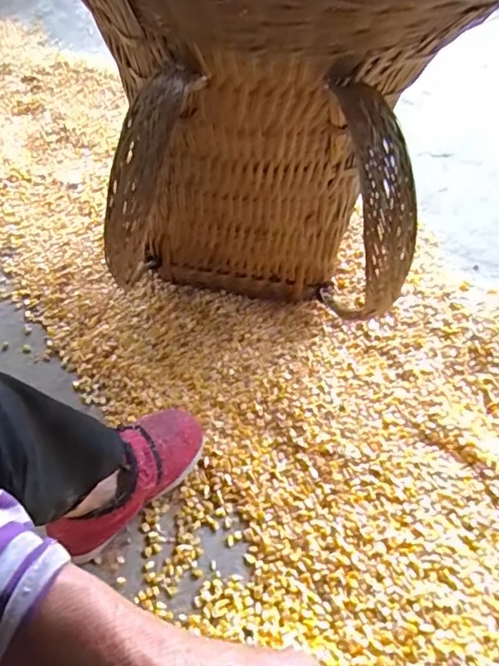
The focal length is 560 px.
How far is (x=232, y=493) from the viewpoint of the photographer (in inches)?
29.27

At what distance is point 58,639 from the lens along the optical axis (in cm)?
21.3

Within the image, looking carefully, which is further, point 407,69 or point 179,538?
point 179,538

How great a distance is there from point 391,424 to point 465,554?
188 mm

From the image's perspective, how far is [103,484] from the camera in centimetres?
59.9

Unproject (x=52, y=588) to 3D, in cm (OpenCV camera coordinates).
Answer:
(-8.2, 10.6, 22.1)

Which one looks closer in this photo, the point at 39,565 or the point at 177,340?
the point at 39,565

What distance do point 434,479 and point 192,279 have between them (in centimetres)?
47.7

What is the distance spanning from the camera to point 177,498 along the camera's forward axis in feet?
2.388

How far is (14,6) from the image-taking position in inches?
73.80

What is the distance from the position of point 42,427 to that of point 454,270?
0.885 meters

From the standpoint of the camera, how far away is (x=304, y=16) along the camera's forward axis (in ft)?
1.525

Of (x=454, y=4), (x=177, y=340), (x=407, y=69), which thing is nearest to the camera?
(x=454, y=4)

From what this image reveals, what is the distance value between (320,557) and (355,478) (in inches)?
4.79

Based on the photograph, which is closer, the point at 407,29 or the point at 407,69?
the point at 407,29

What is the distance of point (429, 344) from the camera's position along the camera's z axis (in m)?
0.943

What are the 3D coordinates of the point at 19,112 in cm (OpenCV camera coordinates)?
(-55.2, -52.5, 127.7)

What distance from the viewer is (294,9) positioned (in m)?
0.459

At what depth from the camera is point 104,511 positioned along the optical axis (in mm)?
607

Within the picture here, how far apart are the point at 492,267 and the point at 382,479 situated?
549mm

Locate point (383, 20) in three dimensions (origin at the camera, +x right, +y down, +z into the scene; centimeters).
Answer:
(10.6, -25.5, 48.1)

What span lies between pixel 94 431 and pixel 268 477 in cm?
34.9

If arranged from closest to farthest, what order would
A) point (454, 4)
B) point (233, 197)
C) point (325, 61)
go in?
point (454, 4)
point (325, 61)
point (233, 197)
